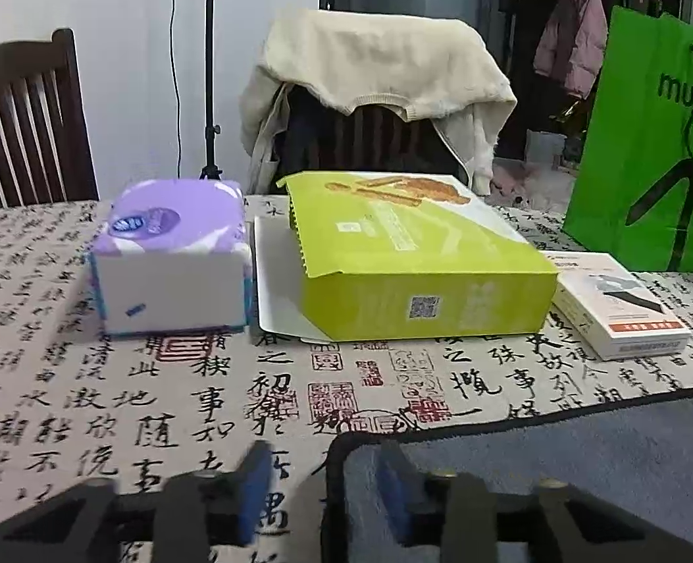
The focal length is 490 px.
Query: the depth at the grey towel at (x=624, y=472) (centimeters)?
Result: Its depth is about 20.7 centimeters.
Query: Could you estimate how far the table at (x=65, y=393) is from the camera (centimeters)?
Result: The camera is 24.1 centimeters from the table at (x=65, y=393).
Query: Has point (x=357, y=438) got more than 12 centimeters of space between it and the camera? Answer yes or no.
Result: yes
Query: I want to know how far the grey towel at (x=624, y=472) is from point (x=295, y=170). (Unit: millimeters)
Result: Straight line: 1088 millimeters.
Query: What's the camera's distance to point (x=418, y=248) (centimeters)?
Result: I'd estimate 31.4 centimeters.
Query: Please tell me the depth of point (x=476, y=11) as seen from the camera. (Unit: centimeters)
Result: It's roughly 169.6 centimeters from the lens.
